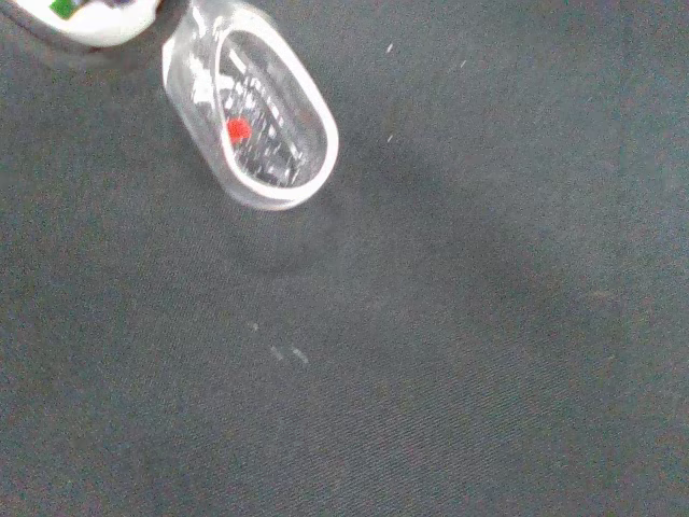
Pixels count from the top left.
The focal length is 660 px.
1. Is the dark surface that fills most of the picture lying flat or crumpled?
The dark surface is lying largely flat.
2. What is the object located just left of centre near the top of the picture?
It is a clear, see-through object resembling a plastic container, with a rounded end and a pale rim.
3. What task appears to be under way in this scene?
Apparently handling small items and containers.
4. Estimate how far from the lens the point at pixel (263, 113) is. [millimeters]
203
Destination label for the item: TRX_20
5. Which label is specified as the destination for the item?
TRX_20
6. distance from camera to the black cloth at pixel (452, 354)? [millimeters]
193
